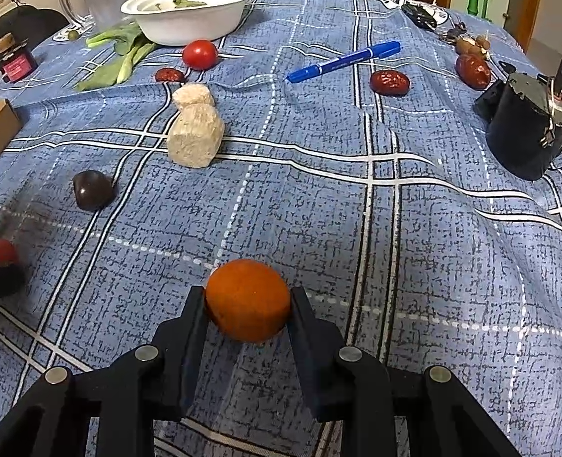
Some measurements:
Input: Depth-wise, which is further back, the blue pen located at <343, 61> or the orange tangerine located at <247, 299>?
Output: The blue pen
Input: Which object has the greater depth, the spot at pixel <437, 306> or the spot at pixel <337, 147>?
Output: The spot at pixel <337, 147>
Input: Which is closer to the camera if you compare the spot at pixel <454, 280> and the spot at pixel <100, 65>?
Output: The spot at pixel <454, 280>
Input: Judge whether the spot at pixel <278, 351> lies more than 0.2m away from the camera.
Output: No
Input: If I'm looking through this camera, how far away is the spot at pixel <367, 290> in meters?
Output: 0.131m
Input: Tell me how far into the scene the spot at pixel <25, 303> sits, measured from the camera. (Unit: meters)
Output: 0.128m
